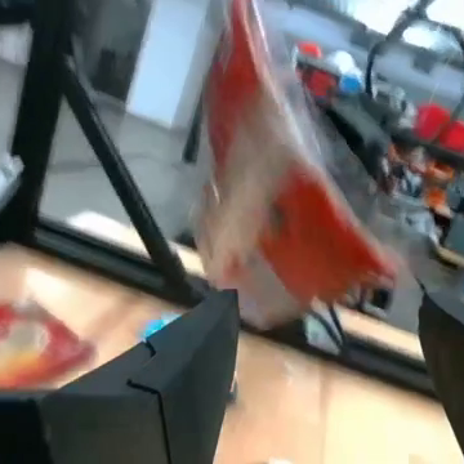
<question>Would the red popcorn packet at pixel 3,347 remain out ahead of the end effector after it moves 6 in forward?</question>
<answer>Yes</answer>
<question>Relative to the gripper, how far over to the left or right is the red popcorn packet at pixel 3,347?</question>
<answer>Left: 0.246 m</answer>
